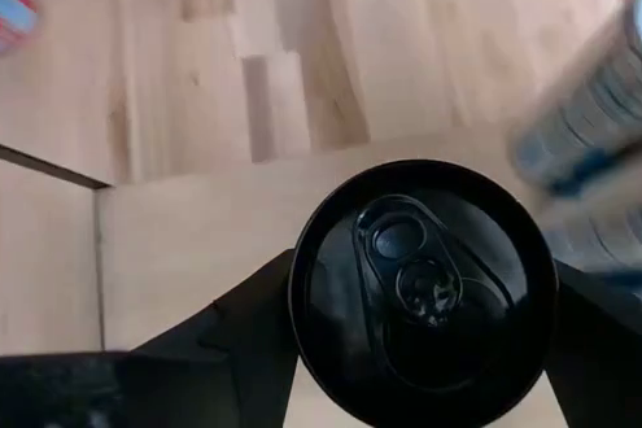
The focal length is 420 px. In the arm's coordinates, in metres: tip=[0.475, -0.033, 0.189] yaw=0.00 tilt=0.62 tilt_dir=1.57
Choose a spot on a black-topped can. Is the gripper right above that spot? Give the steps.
Black-topped can: at (416, 291)
Where the gripper would land: (425, 265)
Offset right in the image: about -0.004 m
Offset up in the image: about -0.007 m
Image right, in the arm's axes = (cos(yaw), sin(yaw)) = (cos(0.00), sin(0.00)) = (1.000, 0.000)
Image up, in the arm's axes = (-sin(yaw), cos(yaw)) = (0.000, 1.000)
Move = offset right * image right + offset up * image up = -0.004 * (1.000, 0.000) + (-0.007) * (0.000, 1.000) = (-0.004, -0.007) m
New position = tip + move = (0.475, -0.033) + (-0.004, -0.007) = (0.471, -0.040) m
Distance to move = sqrt((-0.004)^2 + (-0.007)^2) = 0.008 m
Lined up (within 0.02 m)? 0.008 < 0.02, so yes
